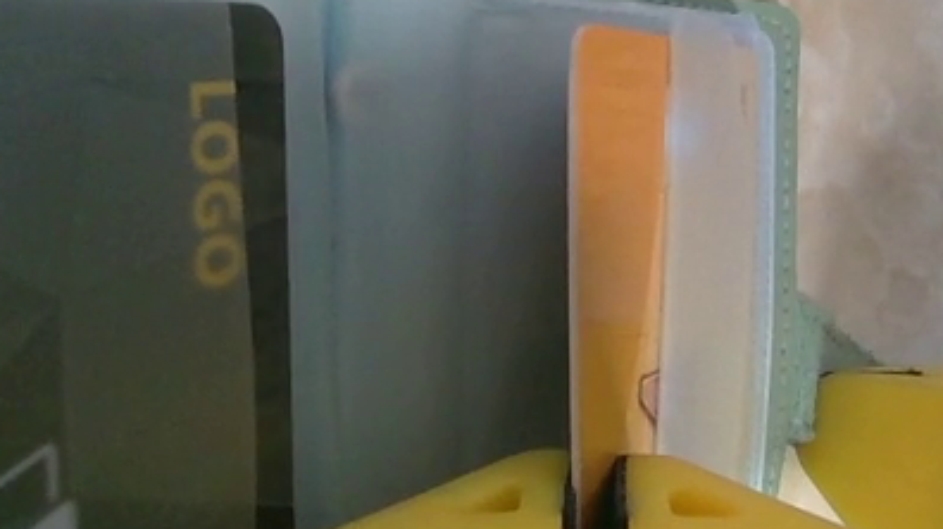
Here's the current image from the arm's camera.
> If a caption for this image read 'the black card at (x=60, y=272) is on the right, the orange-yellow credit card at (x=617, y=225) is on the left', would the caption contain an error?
yes
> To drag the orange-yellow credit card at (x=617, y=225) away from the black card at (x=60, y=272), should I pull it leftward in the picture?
no
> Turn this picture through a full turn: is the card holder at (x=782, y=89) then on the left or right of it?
right
